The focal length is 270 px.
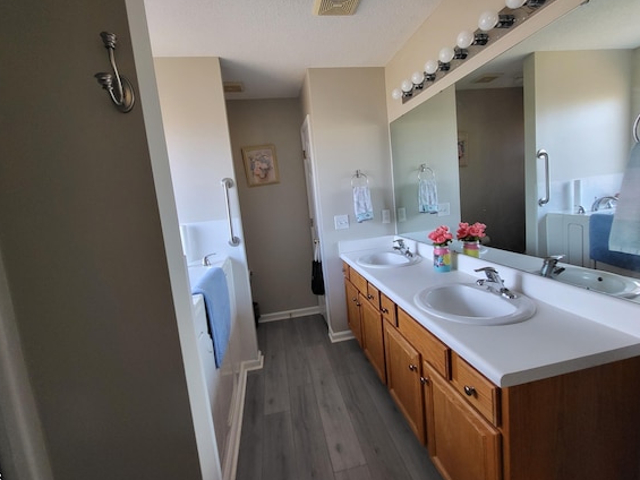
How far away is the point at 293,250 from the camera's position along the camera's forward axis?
126 inches

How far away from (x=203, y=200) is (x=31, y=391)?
160cm

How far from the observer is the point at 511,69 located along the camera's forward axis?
121 centimetres

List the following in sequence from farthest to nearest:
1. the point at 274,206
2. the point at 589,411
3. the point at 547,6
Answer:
the point at 274,206 > the point at 547,6 > the point at 589,411

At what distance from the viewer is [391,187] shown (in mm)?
2512

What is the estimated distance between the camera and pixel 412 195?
226cm

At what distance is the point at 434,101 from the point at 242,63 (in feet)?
4.86

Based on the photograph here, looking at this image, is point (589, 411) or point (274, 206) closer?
point (589, 411)

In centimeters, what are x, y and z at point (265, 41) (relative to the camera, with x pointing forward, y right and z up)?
(181, -37, 135)

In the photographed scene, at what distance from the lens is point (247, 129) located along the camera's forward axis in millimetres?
2920

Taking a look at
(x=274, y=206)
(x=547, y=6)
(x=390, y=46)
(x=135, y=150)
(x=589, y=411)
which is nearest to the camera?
(x=135, y=150)

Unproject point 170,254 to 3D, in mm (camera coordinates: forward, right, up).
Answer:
(784, -425, -39)

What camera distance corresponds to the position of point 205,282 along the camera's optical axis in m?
1.44

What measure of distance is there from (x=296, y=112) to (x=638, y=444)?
3200 mm

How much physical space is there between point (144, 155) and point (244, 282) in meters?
1.68

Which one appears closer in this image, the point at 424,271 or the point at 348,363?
the point at 424,271

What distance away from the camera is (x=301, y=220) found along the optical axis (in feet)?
10.4

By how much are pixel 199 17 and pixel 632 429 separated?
2.59m

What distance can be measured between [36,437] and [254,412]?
129cm

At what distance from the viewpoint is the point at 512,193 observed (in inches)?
53.0

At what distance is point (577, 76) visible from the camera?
1003 millimetres

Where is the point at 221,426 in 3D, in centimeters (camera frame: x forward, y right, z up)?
(134, -47, -89)

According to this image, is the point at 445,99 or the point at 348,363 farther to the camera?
the point at 348,363
